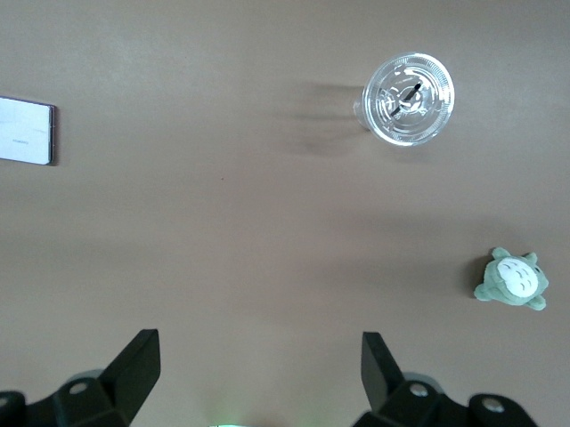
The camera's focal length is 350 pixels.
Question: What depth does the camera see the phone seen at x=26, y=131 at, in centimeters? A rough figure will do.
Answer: 48 centimeters

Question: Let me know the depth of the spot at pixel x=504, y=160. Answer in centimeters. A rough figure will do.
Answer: 54 centimeters

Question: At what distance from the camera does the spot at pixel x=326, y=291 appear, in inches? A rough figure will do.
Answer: 23 inches

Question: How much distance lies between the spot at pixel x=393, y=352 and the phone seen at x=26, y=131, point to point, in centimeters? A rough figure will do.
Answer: 68 centimeters

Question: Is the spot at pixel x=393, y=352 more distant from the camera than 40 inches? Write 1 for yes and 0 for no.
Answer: 0

